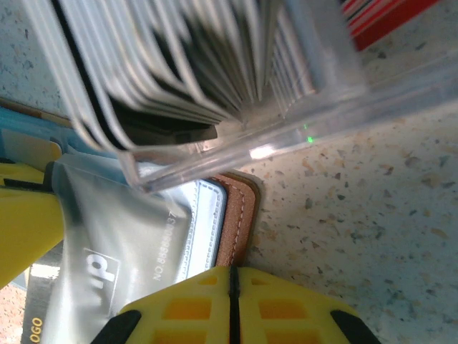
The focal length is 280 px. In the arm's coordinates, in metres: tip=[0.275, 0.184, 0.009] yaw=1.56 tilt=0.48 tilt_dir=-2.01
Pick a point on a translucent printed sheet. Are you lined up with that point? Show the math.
Translucent printed sheet: at (129, 236)
Where the gripper would land: (238, 273)
Error right in the image ≈ -0.038 m
Error up in the image ≈ 0.011 m
Image right, in the arm's axes = (cos(yaw), sin(yaw)) = (cos(1.56), sin(1.56)) = (0.011, 1.000)
Image up, in the arm's axes = (-sin(yaw), cos(yaw)) = (-1.000, 0.011)
Move = error right × image right + error up × image up = -0.038 × (0.011, 1.000) + 0.011 × (-1.000, 0.011) = (-0.011, -0.038) m
Target = tip + move = (0.275, 0.184) + (-0.011, -0.038) = (0.264, 0.146) m
Length of the move = √((-0.011)² + (-0.038)²) = 0.040 m
Lined up (within 0.02 m)? 0.040 ≥ 0.02, so no
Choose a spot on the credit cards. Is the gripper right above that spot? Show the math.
Credit cards: at (179, 64)
Where the gripper would land: (238, 273)
Error right in the image ≈ 0.006 m (measured in the arm's xy plane; from this camera angle, the point appears left of the landing spot)
Error up in the image ≈ 0.063 m
Image right, in the arm's axes = (cos(yaw), sin(yaw)) = (cos(1.56), sin(1.56)) = (0.011, 1.000)
Image up, in the arm's axes = (-sin(yaw), cos(yaw)) = (-1.000, 0.011)
Move = error right × image right + error up × image up = 0.006 × (0.011, 1.000) + 0.063 × (-1.000, 0.011) = (-0.063, 0.007) m
Target = tip + move = (0.275, 0.184) + (-0.063, 0.007) = (0.212, 0.191) m
Length of the move = √((-0.063)² + 0.007²) = 0.063 m
Lined up (within 0.02 m)? 0.063 ≥ 0.02, so no
